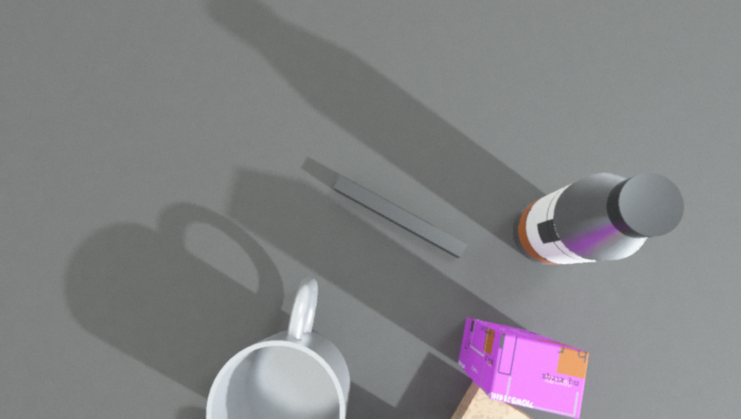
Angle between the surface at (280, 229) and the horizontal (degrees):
0 degrees
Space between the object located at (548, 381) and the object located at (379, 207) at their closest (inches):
2in
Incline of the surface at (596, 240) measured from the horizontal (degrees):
69 degrees
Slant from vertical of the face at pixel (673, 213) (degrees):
90 degrees
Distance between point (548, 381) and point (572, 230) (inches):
3in
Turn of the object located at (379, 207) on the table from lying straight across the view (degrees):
29 degrees
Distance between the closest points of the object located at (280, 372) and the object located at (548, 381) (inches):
3in
